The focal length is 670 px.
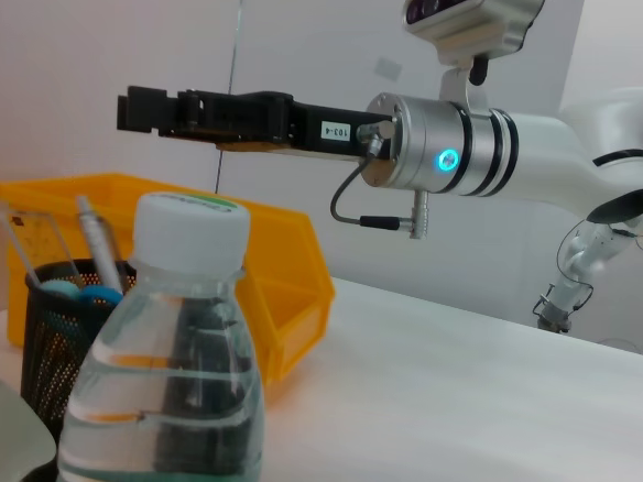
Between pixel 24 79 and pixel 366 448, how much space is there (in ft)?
1.222

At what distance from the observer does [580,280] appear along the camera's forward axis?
6.103 feet

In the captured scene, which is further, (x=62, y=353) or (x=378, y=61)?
(x=378, y=61)

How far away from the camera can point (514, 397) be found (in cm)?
54.9

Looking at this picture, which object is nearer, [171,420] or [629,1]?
[171,420]

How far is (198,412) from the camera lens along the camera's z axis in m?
0.184

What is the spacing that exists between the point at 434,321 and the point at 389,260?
0.150 metres

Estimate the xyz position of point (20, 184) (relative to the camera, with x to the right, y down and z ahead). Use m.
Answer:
(-0.206, -0.039, 0.464)

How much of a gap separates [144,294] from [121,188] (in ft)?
1.292

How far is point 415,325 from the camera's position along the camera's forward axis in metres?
0.688

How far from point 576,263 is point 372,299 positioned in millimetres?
1276

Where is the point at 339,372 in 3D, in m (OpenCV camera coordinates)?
(0.015, 0.106, 0.537)

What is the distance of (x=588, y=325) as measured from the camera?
2234 millimetres

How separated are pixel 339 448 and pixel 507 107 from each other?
0.501 metres

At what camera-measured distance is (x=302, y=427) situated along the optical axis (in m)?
0.439

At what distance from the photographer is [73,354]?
315mm

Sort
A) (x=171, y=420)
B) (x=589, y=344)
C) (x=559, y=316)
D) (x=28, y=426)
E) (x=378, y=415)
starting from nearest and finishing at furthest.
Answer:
1. (x=171, y=420)
2. (x=28, y=426)
3. (x=378, y=415)
4. (x=589, y=344)
5. (x=559, y=316)

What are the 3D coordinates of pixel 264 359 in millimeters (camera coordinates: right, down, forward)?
(-36, 75, 423)

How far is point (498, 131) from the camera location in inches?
15.09

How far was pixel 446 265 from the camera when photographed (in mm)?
830

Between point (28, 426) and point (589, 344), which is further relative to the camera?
point (589, 344)

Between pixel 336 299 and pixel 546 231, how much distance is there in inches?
65.94

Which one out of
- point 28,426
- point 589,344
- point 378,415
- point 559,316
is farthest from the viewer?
point 559,316
